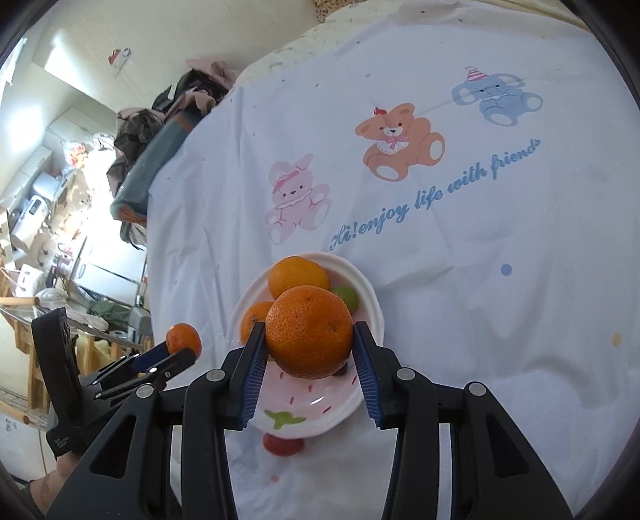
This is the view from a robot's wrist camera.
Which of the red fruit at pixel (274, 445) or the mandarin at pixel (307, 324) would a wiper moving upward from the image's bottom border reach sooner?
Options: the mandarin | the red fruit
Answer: the red fruit
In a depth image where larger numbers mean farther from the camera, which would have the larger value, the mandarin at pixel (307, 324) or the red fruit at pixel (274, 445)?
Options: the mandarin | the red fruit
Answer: the red fruit
